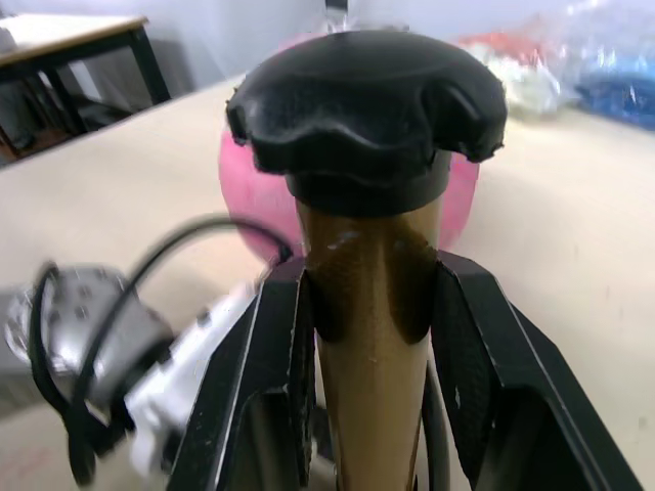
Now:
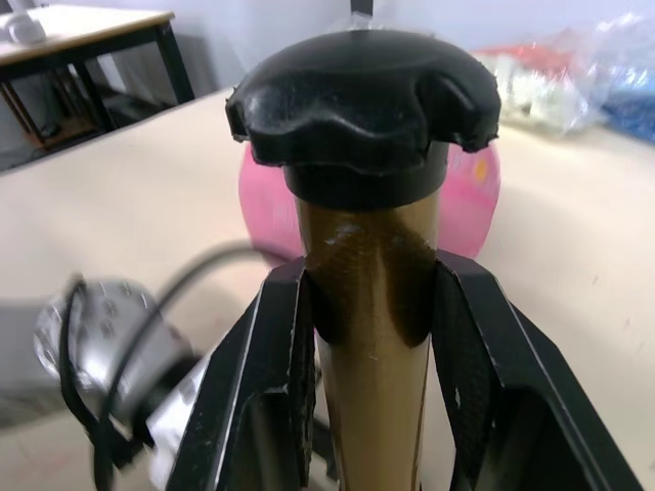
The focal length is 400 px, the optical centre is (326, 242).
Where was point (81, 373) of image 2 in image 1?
[54, 357]
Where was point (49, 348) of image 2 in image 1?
[21, 335]
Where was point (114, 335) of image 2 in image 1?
[88, 317]
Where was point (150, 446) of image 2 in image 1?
[130, 429]
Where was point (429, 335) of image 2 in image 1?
on the gripper
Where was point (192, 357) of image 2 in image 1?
[172, 337]
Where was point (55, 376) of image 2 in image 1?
[26, 362]
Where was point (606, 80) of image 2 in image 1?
[577, 62]
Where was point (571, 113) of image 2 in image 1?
[545, 95]
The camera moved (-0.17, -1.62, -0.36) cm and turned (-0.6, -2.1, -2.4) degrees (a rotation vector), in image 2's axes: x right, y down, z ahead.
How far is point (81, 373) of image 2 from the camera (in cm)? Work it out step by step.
Same point in image 1: (54, 357)
Lens distortion: small
With the camera's turn undone = (54, 357) rotated by (0.6, 2.1, 2.4) degrees = (71, 339)
Parallax in y = 339 - 373 = -34 px
Pixels from centre = 339 - 242 = 97 px
Depth = (focal length · move down - pixels from centre · move ahead) / parallax = (400 · (-1.62) - 97 · (-0.36)) / (-34) = (-648 - (-34.92)) / (-34) = -613.08 / (-34) = 18.0 cm
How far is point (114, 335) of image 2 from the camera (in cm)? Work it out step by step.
Same point in image 1: (88, 317)
Lens distortion: small
With the camera's turn undone = (88, 317) rotated by (0.6, 2.1, 2.4) degrees = (105, 302)
Parallax in y = 302 - 335 = -33 px
Pixels from centre = 302 - 242 = 60 px
Depth = (focal length · move down - pixels from centre · move ahead) / parallax = (400 · (-1.62) - 60 · (-0.36)) / (-33) = (-648 - (-21.6)) / (-33) = -626.4 / (-33) = 19.0 cm
